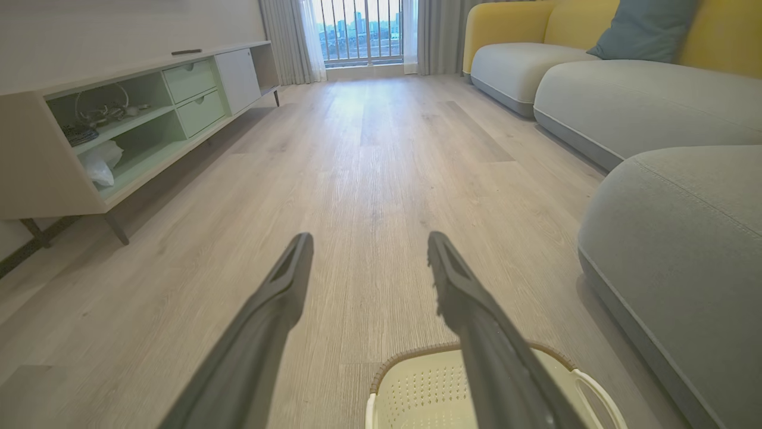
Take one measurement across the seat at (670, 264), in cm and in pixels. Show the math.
Actual size ≈ 41.0 cm
Opposite edges: (670, 148), (670, 395)
Apparent size = 395 − 148 = 247 px
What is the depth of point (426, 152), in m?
1.484
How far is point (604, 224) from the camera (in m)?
0.561
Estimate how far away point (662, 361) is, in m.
0.433
